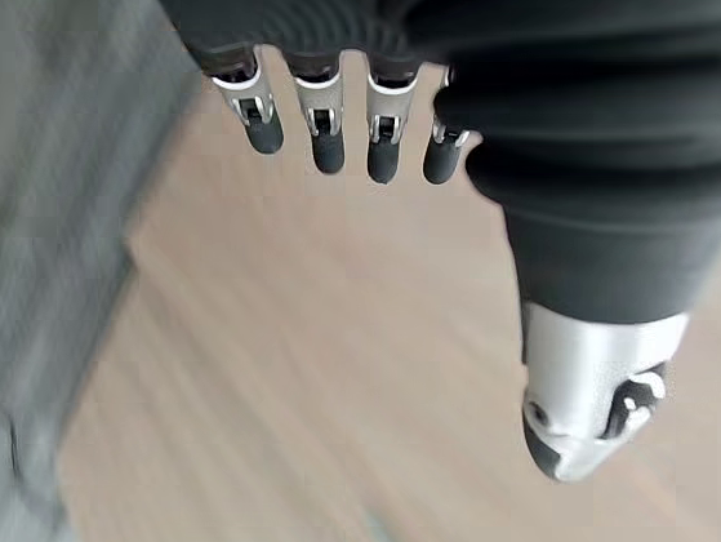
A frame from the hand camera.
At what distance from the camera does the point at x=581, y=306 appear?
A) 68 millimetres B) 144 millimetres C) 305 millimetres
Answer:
A
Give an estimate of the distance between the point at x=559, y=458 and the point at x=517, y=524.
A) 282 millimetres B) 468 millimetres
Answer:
A
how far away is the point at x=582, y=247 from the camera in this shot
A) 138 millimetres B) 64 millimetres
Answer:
B
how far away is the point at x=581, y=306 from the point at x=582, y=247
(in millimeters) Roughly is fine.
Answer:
10 millimetres
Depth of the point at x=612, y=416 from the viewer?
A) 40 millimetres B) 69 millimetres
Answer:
B
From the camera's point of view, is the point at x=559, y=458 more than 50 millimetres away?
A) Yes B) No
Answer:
A
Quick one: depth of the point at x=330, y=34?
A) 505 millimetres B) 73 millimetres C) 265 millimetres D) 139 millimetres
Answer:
B
